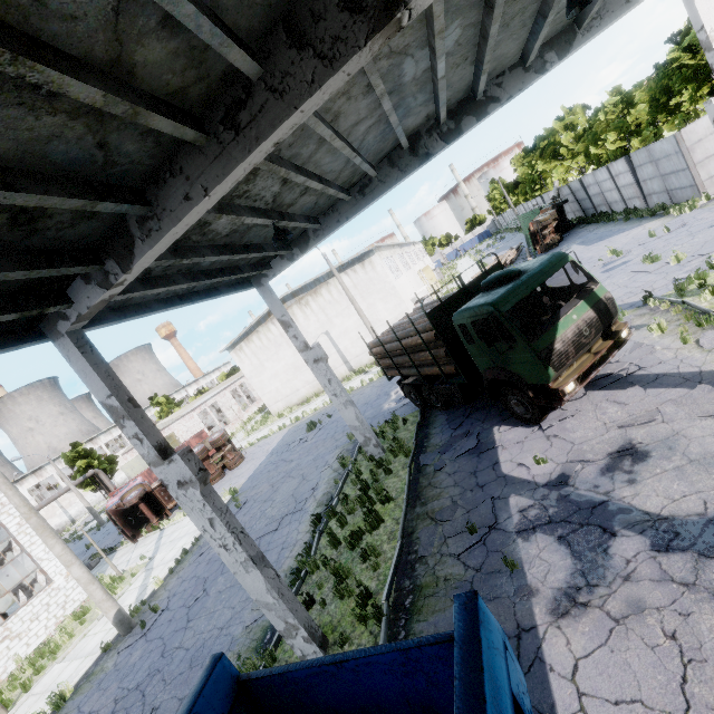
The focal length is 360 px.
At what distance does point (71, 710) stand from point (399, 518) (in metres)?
11.1

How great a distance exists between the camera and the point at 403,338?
1277 cm

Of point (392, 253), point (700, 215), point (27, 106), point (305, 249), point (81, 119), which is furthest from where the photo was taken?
point (392, 253)

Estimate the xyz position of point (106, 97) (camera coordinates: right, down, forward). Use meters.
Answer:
(-2.17, -2.25, 3.10)

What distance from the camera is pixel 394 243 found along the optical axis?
118 ft

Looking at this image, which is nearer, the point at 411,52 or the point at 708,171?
the point at 411,52

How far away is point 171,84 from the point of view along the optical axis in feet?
12.3

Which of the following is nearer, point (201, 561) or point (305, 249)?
point (305, 249)

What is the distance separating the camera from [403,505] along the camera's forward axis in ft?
31.4

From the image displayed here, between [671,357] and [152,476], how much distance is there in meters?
31.6

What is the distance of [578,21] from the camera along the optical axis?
8336 mm

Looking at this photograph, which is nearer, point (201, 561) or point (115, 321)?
point (115, 321)

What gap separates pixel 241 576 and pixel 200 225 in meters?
6.73

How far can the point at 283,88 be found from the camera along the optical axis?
159 inches

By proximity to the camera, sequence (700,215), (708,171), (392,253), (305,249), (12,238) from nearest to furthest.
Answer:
(12,238) < (305,249) < (700,215) < (708,171) < (392,253)

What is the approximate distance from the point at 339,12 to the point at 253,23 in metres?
0.92

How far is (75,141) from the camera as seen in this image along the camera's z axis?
3.61 meters

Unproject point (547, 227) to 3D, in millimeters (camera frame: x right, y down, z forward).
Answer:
(16326, -11155, 30641)

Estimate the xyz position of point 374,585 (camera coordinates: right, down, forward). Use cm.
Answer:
(38, 502, 785)

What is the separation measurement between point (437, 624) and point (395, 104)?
10.3 metres

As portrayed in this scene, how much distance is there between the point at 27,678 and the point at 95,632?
93.2 inches

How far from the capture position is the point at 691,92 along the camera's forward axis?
1812 centimetres

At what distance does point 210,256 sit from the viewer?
769cm
